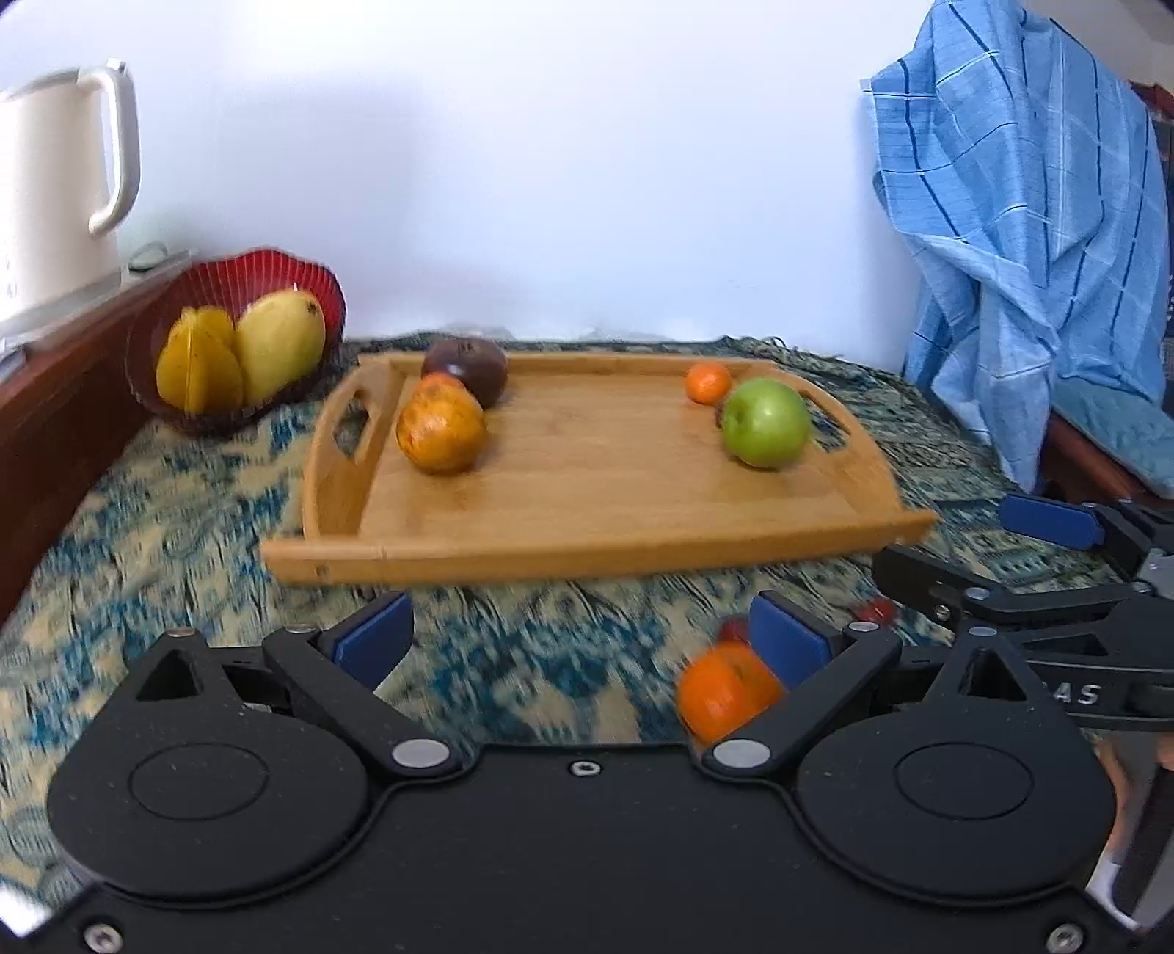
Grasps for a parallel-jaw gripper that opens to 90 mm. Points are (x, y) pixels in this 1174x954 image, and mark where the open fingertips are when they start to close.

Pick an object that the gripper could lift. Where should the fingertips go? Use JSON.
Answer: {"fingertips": [[384, 451], [499, 434]]}

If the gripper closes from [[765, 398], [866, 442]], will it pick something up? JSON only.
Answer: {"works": false, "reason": "misses"}

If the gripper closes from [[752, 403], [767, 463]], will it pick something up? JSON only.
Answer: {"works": true}

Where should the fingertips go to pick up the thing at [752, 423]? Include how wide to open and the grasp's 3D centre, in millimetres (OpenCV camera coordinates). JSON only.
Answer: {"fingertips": [[711, 414], [820, 445]], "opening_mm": 76, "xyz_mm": [120, -22, 349]}

